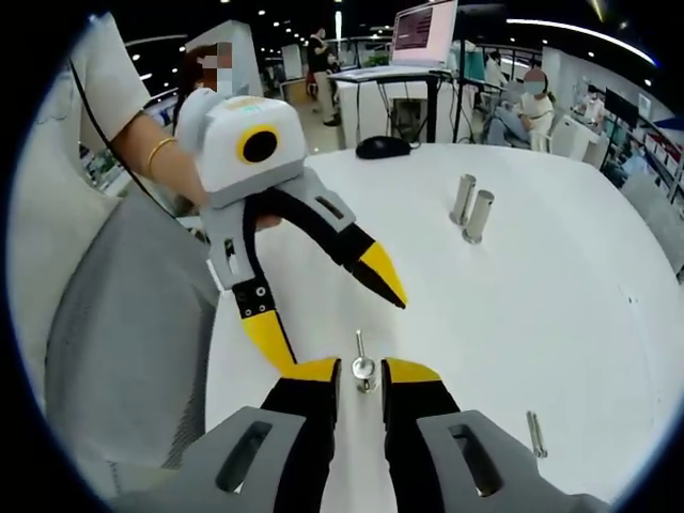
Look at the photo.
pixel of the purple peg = No purple peg in view.
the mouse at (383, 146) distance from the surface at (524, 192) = 0.28 m.
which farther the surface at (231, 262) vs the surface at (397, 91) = The surface at (397, 91).
